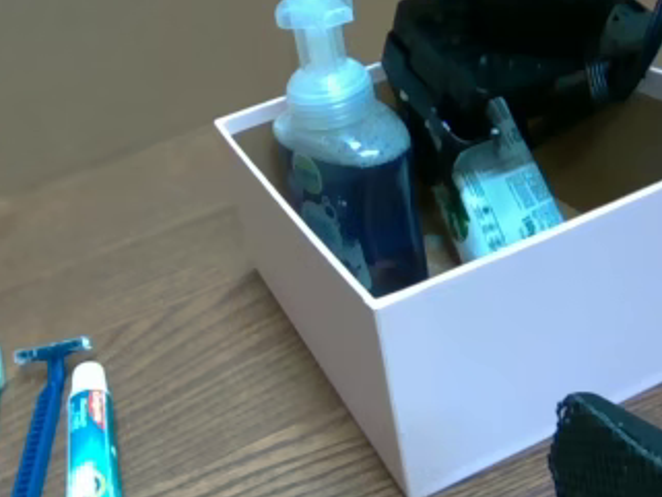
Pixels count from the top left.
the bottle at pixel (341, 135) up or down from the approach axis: down
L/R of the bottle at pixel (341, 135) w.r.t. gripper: right
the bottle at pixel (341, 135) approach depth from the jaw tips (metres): 0.200
